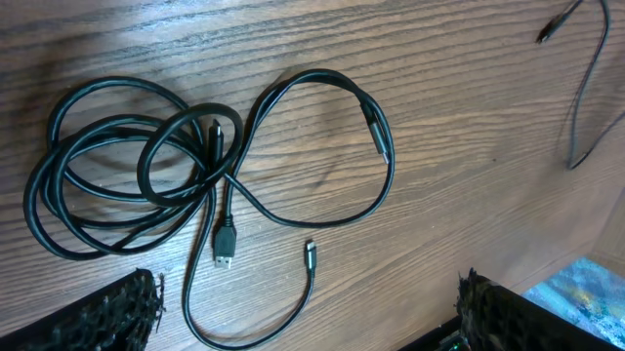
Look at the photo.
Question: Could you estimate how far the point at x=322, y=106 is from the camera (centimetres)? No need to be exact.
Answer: It's roughly 24 centimetres from the lens.

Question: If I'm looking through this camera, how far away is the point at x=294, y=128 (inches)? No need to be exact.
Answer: Looks like 9 inches.

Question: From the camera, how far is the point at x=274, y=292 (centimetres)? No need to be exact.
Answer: Somewhere near 30 centimetres.

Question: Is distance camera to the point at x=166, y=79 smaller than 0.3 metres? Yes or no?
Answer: yes

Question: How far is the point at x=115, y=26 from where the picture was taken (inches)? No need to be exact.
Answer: Depth: 6 inches.

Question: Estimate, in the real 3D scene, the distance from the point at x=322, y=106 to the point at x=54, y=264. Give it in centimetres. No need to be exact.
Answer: Straight line: 21 centimetres.

